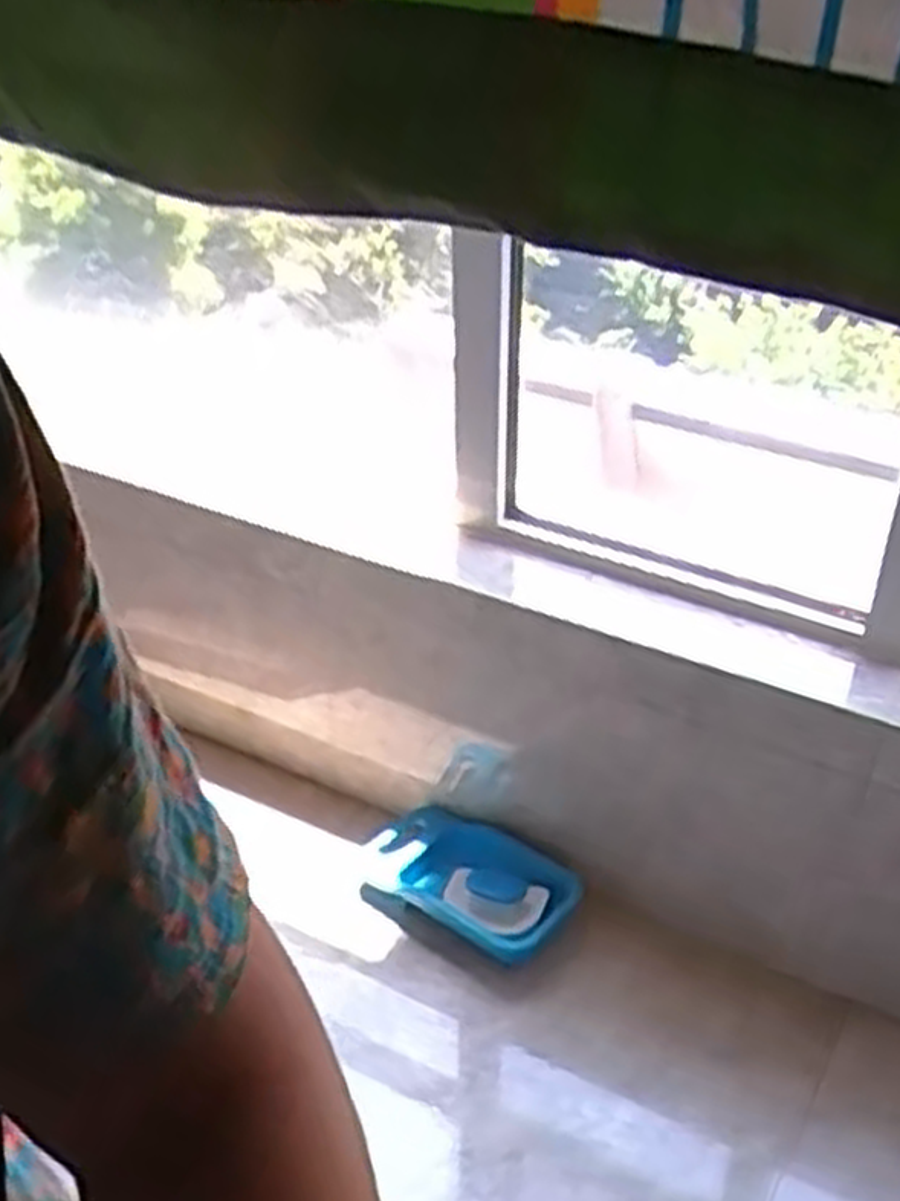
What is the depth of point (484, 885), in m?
1.648
